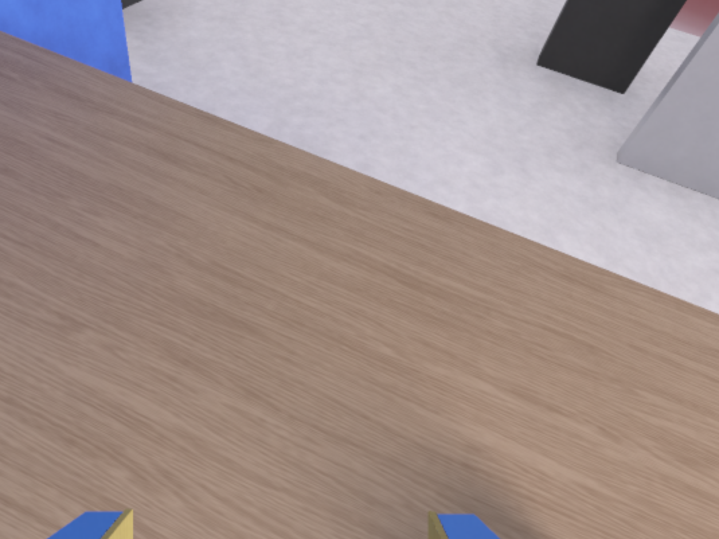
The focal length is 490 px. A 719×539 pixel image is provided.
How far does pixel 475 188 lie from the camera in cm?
193.4

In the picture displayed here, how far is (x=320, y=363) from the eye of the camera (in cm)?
36.4

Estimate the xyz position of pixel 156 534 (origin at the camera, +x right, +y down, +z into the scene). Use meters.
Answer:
(-0.116, 0.151, 0.262)

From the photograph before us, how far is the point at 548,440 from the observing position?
1.197ft

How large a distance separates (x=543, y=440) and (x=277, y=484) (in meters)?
0.20

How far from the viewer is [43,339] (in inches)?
12.80

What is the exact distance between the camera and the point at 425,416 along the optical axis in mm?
355

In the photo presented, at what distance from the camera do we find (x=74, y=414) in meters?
0.29

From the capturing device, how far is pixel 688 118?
2105 mm

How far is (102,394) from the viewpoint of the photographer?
30.9 centimetres

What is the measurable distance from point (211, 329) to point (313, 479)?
0.14 meters

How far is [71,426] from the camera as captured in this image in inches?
11.41

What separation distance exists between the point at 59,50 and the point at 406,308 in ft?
2.45

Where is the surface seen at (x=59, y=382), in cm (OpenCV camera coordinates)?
(-20.1, 7.5, 30.7)

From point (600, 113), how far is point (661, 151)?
49.8 centimetres

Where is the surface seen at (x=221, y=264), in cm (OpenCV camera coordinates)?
(-11.9, -0.5, 40.9)
